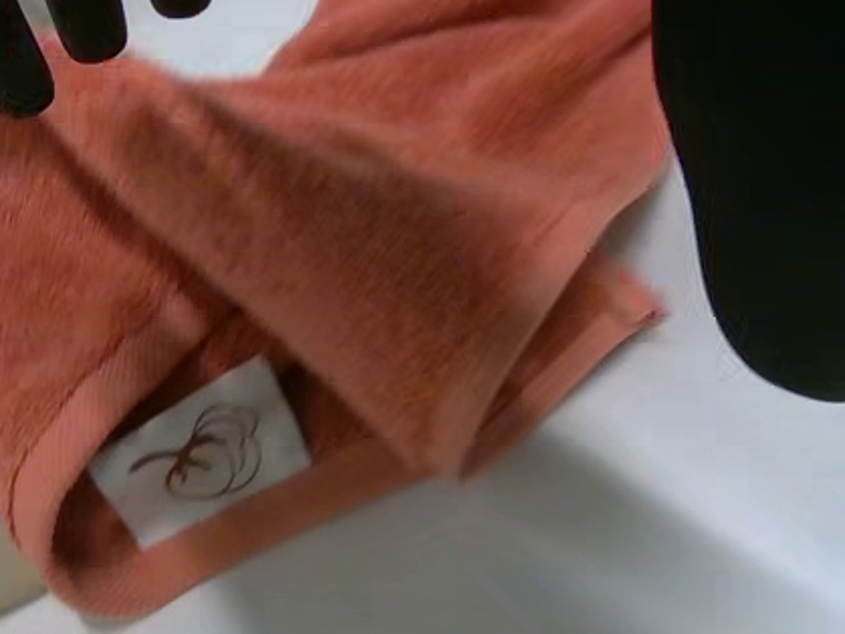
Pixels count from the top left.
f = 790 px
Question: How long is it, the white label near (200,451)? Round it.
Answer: 2 inches.

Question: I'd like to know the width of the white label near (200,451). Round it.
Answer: 1 inch.

